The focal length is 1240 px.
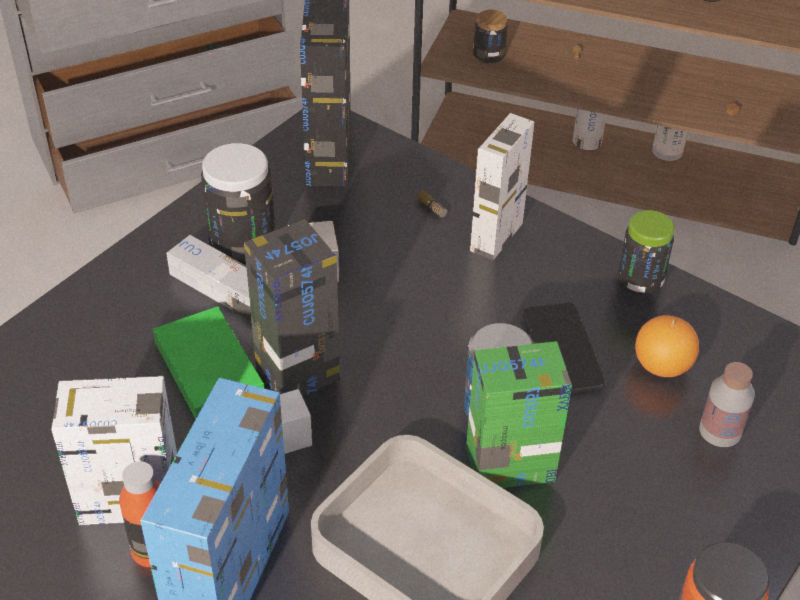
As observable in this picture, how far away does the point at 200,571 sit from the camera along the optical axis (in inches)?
44.27

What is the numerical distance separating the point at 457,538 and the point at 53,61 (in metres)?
1.574

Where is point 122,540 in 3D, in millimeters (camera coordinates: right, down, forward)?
(-294, 255, 1314)

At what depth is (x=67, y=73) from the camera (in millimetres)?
2669

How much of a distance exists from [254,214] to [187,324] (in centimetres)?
16.8

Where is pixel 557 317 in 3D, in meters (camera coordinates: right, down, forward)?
(0.197, 0.022, 1.548)

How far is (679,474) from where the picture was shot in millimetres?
1389

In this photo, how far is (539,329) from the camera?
153.2 centimetres

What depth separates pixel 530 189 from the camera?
2.718 meters

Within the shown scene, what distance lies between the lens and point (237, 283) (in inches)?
60.48

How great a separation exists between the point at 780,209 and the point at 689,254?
256 millimetres

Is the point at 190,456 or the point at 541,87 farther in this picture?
the point at 541,87

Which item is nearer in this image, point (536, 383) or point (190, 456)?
point (190, 456)

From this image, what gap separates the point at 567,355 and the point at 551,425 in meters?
0.213

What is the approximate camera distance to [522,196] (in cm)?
163.7

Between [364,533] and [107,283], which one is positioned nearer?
[364,533]

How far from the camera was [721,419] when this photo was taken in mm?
1387
